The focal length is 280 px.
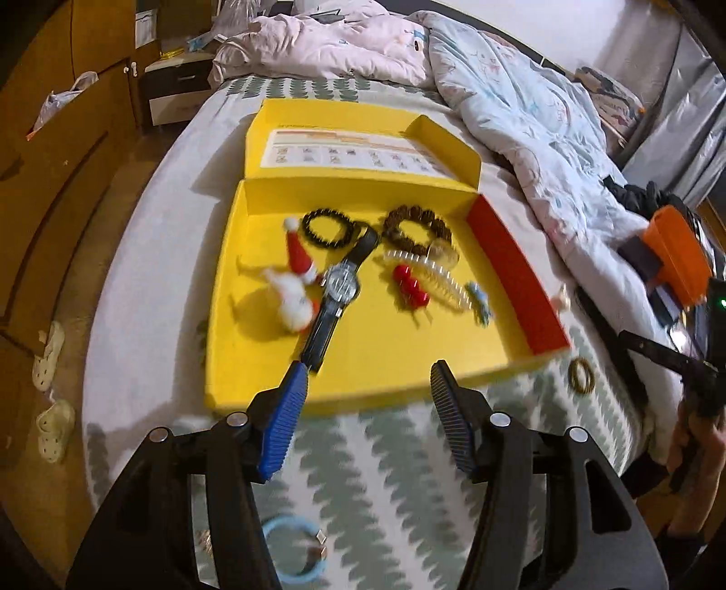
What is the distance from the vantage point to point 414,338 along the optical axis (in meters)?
0.274

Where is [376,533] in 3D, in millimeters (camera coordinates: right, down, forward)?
(11, 208, 181)

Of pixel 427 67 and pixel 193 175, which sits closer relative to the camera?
pixel 193 175

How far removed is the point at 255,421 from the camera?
0.077 meters

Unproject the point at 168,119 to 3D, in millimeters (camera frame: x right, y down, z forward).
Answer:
(-1051, -946, 999)

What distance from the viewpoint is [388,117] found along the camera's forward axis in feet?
1.641

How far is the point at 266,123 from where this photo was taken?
43.4 centimetres

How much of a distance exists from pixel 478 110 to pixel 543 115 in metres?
0.668

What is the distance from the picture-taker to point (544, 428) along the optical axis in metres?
0.253

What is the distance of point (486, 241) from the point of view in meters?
0.371

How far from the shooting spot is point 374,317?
0.280 metres

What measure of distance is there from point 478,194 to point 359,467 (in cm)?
38.5

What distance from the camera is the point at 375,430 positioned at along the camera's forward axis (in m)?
0.234

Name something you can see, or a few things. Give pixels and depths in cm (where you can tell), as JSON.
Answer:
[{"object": "blue ring", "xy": [295, 552]}, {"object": "yellow box", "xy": [363, 363], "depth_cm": 25.1}]

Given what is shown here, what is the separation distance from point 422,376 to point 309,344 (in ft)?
0.356

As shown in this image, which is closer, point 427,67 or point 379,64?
point 379,64

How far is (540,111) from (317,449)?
146.5 cm

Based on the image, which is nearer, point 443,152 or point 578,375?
point 578,375
